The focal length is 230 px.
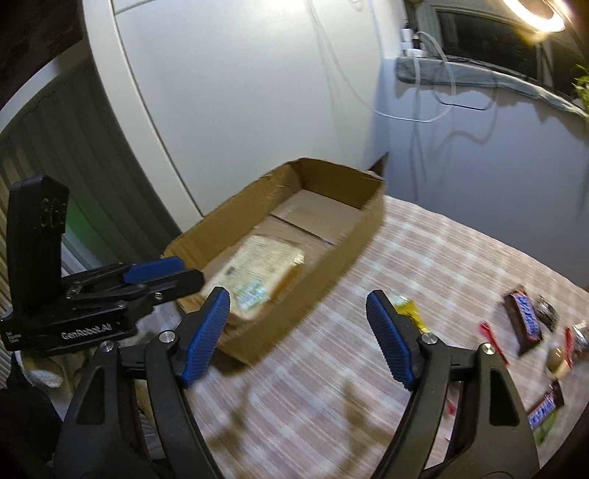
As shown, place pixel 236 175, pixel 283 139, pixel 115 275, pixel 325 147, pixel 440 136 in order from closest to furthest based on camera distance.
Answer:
pixel 115 275
pixel 236 175
pixel 283 139
pixel 325 147
pixel 440 136

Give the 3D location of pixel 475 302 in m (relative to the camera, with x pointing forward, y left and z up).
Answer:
(0.178, -0.192, -0.075)

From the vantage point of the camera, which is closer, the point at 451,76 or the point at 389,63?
the point at 451,76

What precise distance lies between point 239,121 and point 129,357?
1.104ft

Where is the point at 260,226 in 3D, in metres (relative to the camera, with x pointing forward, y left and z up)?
(0.346, 0.054, 0.009)

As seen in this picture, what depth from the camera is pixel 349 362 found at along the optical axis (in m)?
0.180

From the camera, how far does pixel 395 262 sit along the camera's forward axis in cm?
24.6

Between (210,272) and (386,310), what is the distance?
26.0 cm

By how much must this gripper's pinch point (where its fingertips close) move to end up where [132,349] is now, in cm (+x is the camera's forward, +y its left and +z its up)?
(-6.5, 6.6, -1.0)

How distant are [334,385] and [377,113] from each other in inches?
26.26

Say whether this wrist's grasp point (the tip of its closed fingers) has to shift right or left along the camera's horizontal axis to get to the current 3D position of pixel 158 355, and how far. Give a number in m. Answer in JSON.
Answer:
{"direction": "left", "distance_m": 0.050}

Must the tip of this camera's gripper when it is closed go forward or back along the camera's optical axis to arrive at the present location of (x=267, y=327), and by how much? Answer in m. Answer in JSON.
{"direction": "forward", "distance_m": 0.056}

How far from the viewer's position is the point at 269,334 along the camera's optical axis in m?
0.195

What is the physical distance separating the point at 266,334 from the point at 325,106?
1.441 ft

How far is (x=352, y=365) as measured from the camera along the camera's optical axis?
0.582 feet

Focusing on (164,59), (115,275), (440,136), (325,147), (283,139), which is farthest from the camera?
(440,136)

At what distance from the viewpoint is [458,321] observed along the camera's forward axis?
0.173 metres

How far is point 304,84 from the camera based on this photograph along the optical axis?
1.193 feet

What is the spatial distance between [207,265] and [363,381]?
25.1 cm

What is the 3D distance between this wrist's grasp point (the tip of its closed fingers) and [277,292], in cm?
9.6

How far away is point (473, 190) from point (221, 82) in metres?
0.719

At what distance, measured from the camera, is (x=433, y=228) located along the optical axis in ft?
0.864

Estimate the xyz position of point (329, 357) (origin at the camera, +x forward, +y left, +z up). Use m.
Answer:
(0.188, -0.032, -0.117)

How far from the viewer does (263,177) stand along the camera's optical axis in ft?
1.105

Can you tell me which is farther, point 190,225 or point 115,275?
point 190,225

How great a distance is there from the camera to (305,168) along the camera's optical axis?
35.9 cm

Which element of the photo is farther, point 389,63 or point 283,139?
point 389,63
